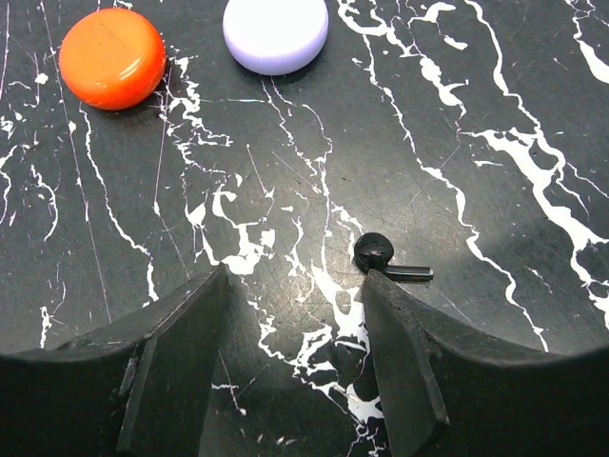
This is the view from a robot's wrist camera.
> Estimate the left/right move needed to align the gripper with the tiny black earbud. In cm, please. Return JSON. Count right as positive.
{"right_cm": 3.1}
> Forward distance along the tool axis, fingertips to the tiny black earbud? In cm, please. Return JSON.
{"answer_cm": 0.7}
